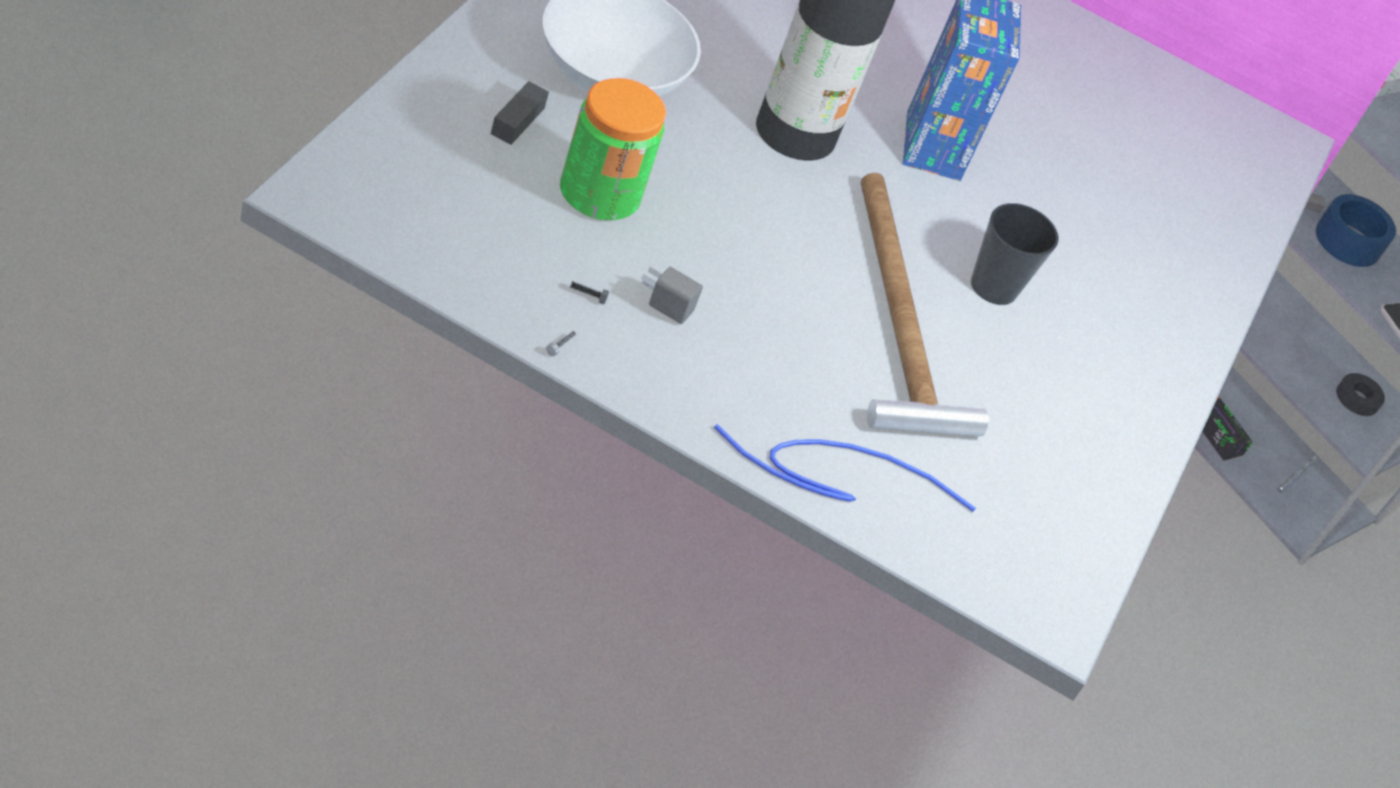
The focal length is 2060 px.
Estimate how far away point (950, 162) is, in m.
2.146
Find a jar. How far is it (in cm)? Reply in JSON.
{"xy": [613, 149], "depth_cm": 191.2}
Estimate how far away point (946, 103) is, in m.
2.091
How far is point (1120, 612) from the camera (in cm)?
302.6
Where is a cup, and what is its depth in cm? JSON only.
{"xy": [1012, 252], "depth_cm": 198.8}
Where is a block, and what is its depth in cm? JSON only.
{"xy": [519, 113], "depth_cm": 202.3}
